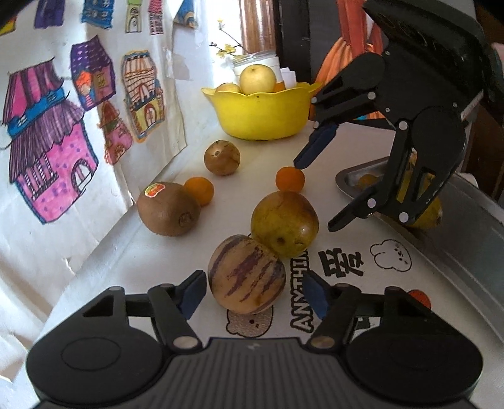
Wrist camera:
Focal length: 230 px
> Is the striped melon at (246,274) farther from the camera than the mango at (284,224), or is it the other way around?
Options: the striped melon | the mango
the mango
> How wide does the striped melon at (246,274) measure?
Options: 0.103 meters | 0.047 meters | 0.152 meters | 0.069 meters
0.047 meters
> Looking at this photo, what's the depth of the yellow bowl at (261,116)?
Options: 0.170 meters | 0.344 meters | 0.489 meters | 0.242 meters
0.344 meters
